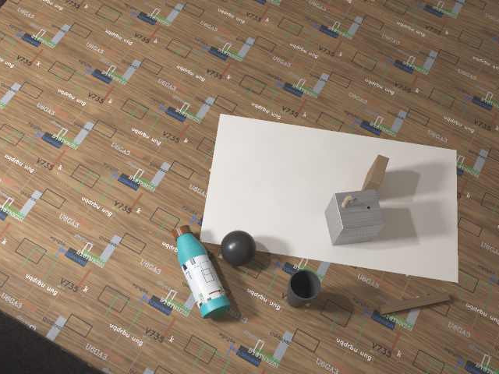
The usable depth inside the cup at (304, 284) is 0.07 meters.
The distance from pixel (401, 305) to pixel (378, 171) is 0.21 meters.
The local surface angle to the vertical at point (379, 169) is 89°.
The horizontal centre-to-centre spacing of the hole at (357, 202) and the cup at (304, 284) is 0.16 meters.
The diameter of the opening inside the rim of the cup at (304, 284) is 0.04 meters.
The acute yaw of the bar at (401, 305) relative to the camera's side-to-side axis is 14°.
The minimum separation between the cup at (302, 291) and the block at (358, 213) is 0.09 meters.
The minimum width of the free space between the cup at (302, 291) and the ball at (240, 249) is 0.07 meters.
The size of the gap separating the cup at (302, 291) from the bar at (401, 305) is 0.11 meters.
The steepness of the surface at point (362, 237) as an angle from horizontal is 90°.
